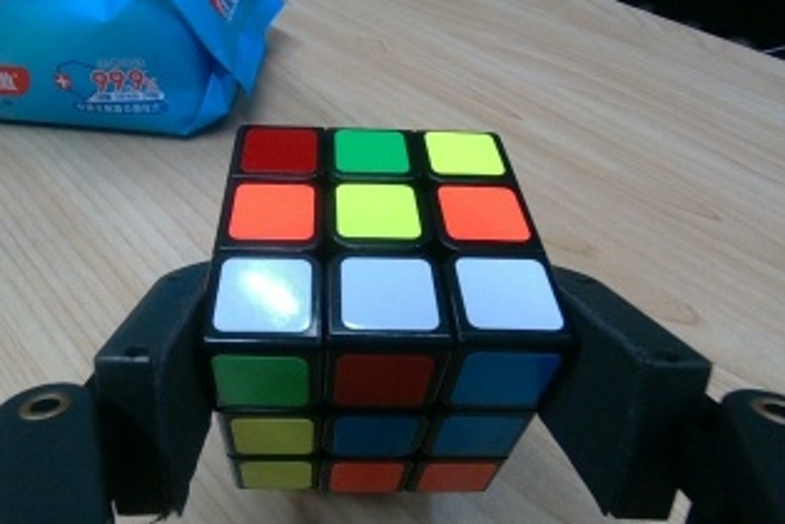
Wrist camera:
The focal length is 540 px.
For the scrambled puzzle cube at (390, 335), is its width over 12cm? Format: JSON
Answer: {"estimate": false}
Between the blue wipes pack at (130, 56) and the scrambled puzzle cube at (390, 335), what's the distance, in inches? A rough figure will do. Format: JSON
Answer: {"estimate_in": 8}
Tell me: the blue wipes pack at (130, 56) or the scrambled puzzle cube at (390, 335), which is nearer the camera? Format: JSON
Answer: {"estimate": "scrambled puzzle cube"}
